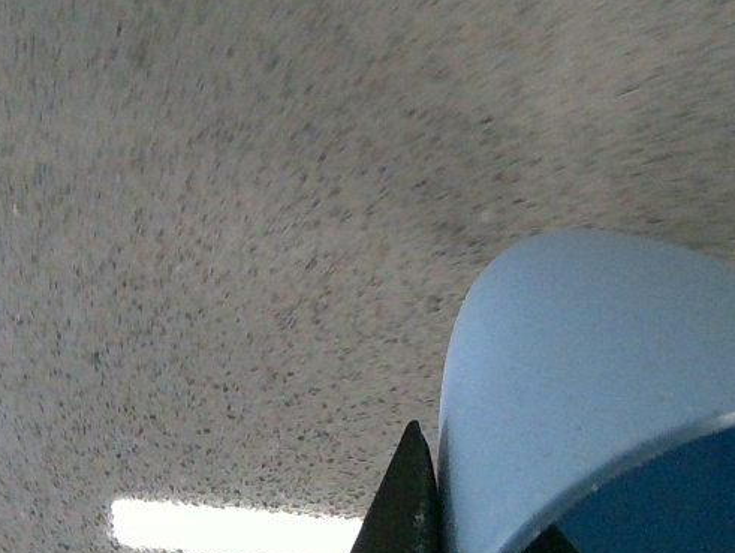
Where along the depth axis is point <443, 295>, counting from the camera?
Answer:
0.227 m
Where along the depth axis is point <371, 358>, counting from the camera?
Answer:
0.234 m
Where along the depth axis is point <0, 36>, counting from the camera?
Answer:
0.264 m
